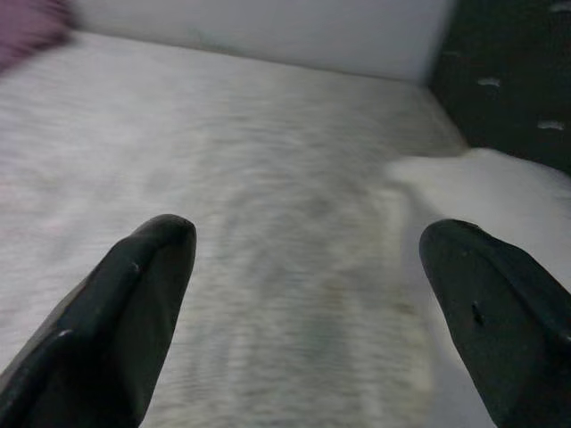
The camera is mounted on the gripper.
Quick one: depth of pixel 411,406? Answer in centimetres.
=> 42 cm
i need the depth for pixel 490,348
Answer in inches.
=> 3 in
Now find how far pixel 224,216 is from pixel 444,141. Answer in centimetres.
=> 65 cm
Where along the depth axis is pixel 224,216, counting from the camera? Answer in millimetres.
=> 610 mm
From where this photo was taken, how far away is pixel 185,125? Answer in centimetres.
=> 84 cm
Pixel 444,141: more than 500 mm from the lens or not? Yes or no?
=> yes
